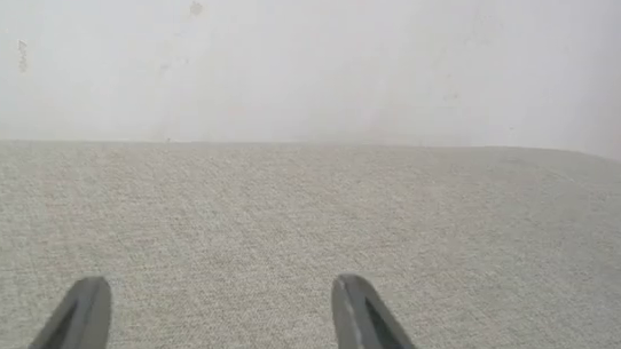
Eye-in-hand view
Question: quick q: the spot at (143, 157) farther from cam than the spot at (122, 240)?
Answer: Yes

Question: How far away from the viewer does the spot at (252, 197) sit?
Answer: 0.285 metres

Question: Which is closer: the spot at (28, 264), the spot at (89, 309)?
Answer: The spot at (89, 309)

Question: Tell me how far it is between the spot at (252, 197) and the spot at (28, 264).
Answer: 0.120 metres

